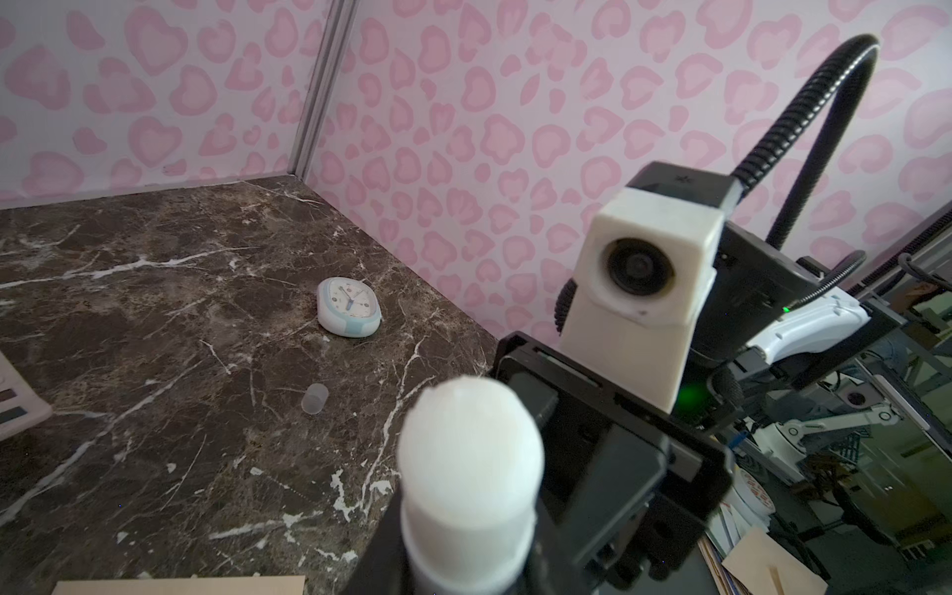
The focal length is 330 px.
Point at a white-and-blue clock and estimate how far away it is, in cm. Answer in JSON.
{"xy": [348, 308], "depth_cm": 50.7}
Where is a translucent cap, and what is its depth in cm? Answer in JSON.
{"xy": [315, 398], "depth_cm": 40.1}
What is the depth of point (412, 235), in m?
0.787
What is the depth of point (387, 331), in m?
0.568
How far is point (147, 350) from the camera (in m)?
0.355
